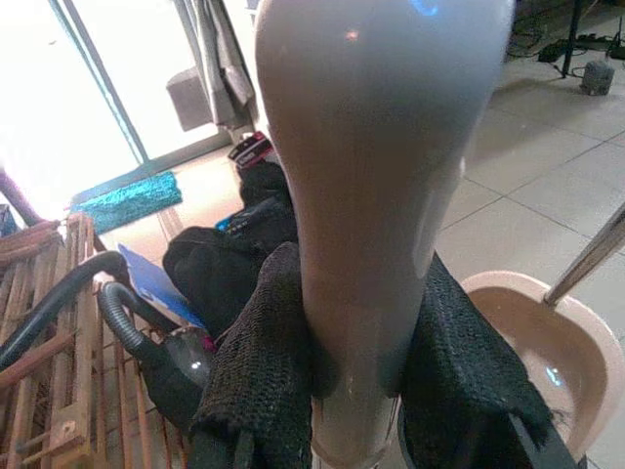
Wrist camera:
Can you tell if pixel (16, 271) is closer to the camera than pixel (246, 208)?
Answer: yes
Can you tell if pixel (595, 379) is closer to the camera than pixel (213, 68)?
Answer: yes
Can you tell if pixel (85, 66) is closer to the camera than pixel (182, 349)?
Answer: no
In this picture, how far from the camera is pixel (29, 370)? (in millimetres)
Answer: Estimated at 496 mm.
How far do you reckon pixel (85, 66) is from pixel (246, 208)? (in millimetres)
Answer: Estimated: 1105 mm.
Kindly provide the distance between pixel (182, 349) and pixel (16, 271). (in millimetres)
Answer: My estimate is 337 mm.
